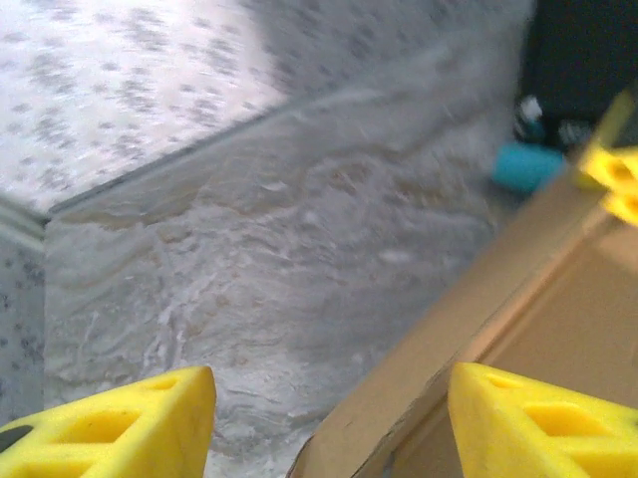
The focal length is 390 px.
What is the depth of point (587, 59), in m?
0.391
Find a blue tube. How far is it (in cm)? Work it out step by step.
Location: (523, 166)
Endpoints: (521, 192), (536, 146)
Size in the image = √((536 − 521)² + (192 − 146)²) = 48 px
Real size ≈ 4.8 cm
Depth = focal length × real size / size in the image = 390 × 4.8 / 48 = 39.0 cm
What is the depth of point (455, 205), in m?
0.430
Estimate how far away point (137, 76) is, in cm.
45.8
